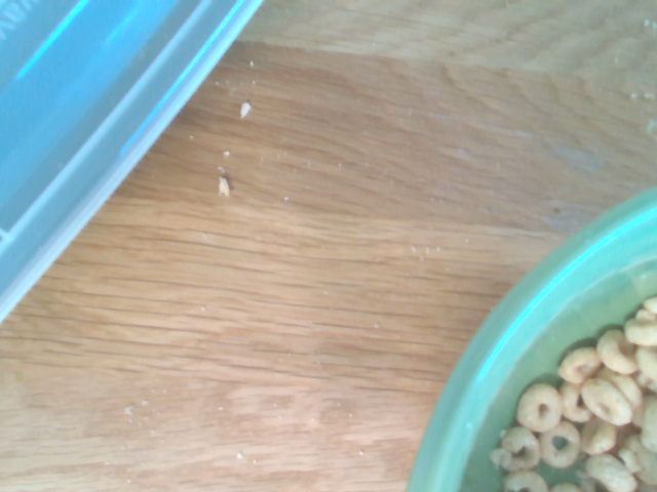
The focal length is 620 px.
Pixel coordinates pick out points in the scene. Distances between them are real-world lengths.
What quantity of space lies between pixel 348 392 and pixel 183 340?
0.047 m

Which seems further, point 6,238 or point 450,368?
point 450,368

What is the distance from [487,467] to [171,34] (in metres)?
0.134

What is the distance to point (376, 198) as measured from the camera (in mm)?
179

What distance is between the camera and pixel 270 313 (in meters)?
0.172

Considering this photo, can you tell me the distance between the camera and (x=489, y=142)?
0.606 ft

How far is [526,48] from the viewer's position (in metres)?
0.190

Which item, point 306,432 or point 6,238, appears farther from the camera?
point 306,432

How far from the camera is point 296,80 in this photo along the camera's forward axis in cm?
18.2

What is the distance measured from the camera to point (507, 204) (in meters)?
0.183

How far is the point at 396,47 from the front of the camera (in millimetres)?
186

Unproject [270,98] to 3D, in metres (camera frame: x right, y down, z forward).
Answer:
(-0.017, -0.041, 0.181)

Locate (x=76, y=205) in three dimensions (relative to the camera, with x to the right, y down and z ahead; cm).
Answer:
(-4.9, -0.7, 12.2)

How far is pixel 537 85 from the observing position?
0.189m

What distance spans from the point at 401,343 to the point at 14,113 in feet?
0.363

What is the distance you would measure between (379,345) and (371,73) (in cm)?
8.0

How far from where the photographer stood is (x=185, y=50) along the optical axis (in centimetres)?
12.7

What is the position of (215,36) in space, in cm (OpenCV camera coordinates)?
(-2.4, -4.2, 12.9)

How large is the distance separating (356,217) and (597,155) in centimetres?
7.5
